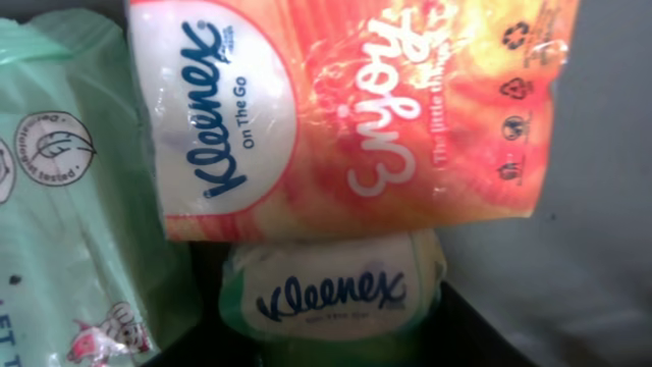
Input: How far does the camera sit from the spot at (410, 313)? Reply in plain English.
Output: Around 6.5 centimetres.
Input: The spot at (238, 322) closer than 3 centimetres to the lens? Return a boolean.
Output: false
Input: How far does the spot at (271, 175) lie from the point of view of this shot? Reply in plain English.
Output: It's 5.8 centimetres away.
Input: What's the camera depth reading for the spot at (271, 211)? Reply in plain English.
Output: I'd estimate 6.0 centimetres.
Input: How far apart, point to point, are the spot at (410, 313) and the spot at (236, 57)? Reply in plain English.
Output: About 5.7 centimetres.
